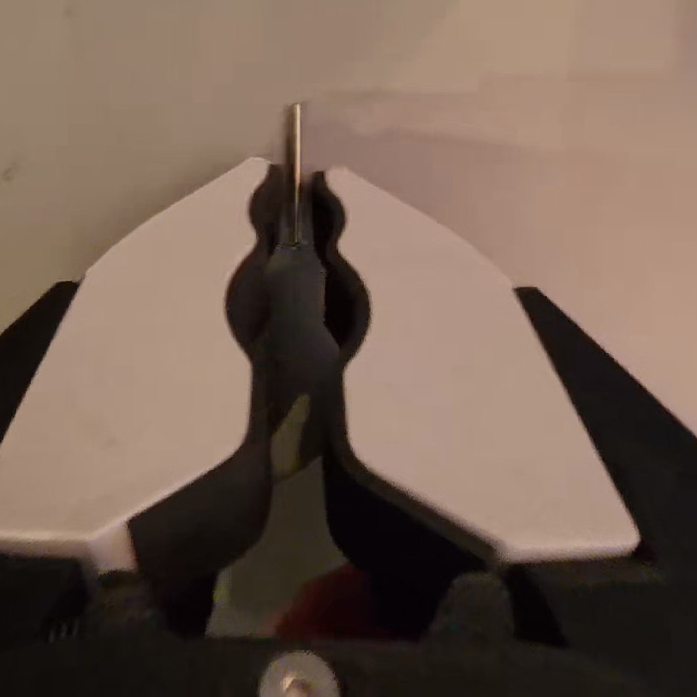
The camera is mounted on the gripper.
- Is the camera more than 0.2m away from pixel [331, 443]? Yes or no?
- No
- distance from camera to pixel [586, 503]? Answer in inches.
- 2.9in
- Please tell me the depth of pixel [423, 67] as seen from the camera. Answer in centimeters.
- 14.5cm
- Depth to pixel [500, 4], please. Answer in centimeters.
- 14.6cm
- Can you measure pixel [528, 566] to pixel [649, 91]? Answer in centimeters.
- 12.4cm
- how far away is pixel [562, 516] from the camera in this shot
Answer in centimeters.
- 7.3cm
